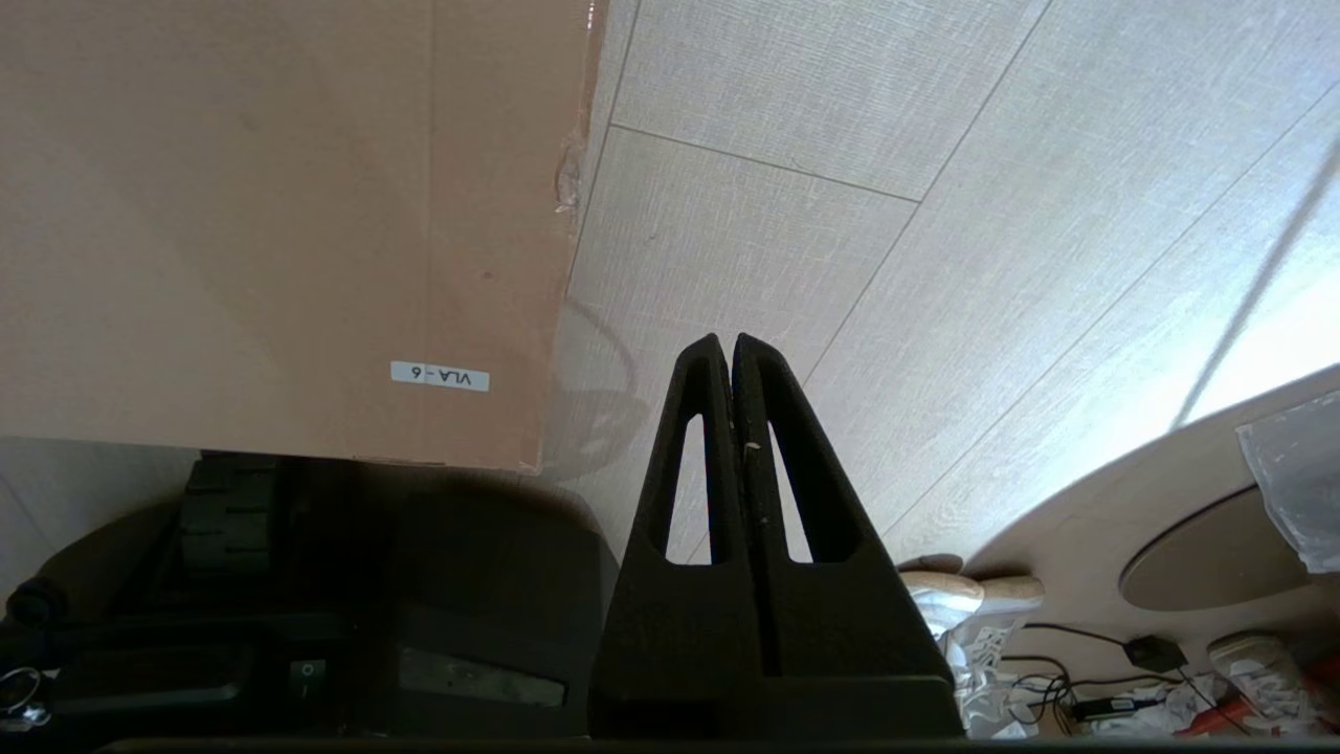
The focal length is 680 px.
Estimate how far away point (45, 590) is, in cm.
36.5
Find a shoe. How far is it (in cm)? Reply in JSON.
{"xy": [1249, 656], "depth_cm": 111.9}
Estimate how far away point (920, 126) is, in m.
0.387
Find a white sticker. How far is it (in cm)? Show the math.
Location: (458, 378)
Opposite edges: (391, 369), (489, 382)
Size in pixels = sqrt((489 - 391)**2 + (382 - 369)**2) = 99 px
Physical size ~ 4.0 cm
Distance from the camera = focal length * physical size / size in pixels = 680 * 4.0 / 99 = 27.5 cm
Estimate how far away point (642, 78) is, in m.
0.353
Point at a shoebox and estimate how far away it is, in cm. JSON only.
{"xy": [290, 176], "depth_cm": 22.4}
